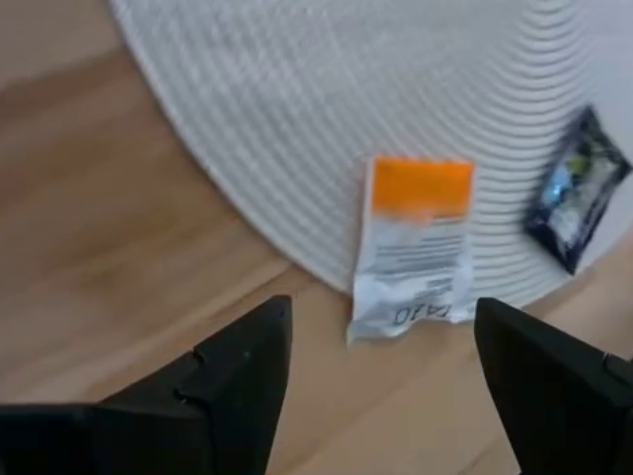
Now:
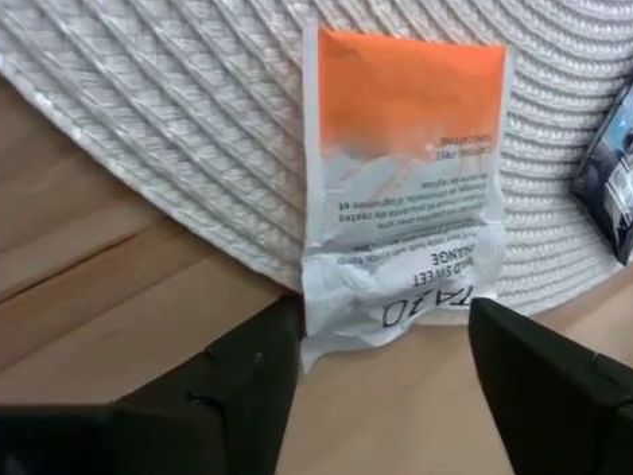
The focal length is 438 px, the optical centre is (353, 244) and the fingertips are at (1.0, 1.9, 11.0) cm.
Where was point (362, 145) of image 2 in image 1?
[391, 218]
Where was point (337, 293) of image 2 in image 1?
[371, 297]
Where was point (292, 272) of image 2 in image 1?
[349, 285]
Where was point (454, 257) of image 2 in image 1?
[440, 284]
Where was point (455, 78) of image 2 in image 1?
[444, 182]
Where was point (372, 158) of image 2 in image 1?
[396, 224]
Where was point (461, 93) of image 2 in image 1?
[447, 190]
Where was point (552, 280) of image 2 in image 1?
[519, 288]
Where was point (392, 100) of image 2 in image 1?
[410, 194]
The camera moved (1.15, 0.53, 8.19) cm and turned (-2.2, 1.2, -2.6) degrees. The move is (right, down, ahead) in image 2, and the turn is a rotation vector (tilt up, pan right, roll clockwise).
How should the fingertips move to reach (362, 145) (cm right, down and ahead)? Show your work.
In image 1: (391, 218)
Lens distortion: small
Corrected for the turn = (391, 218) rotated by (2.2, -1.2, 2.6) degrees = (383, 203)
Shift in y = 203 - 145 = 58 px
Pixels from centre = 203 - 244 = -41 px
Depth = (focal length * move down - pixels from centre * move ahead) / shift = (438 * 0.53 - (-41) * 8.19) / 58 = (232.14 - (-335.79)) / 58 = 567.93 / 58 = 9.8 cm
Right of the camera = (x - centre x) * depth / focal length = (362 - 353) * 9.8 / 438 = 0.2 cm
Down from the camera = (y - centre y) * depth / focal length = (145 - 244) * 9.8 / 438 = -2.2 cm
Offset = (right, down, depth) - fingertips = (0.2, -2.2, 9.8) - (1.0, 1.9, 11.0) = (-0.8, -4.1, -1.2) cm
Is that point where the fingertips would close? no
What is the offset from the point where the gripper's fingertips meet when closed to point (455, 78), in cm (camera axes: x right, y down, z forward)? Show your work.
In image 1: (444, 182)
Lens distortion: small
Corrected for the turn = (444, 182) rotated by (2.2, -1.2, 2.6) degrees = (438, 169)
Shift in y = 169 - 78 = 91 px
Pixels from centre = 169 - 244 = -75 px
Depth = (focal length * move down - pixels from centre * move ahead) / shift = (438 * 0.53 - (-75) * 8.19) / 91 = (232.14 - (-614.25)) / 91 = 846.39 / 91 = 9.3 cm
Right of the camera = (x - centre x) * depth / focal length = (455 - 353) * 9.3 / 438 = 2.2 cm
Down from the camera = (y - centre y) * depth / focal length = (78 - 244) * 9.3 / 438 = -3.5 cm
Offset = (right, down, depth) - fingertips = (2.2, -3.5, 9.3) - (1.0, 1.9, 11.0) = (1.2, -5.4, -1.7) cm
Is that point where the fingertips would close? no
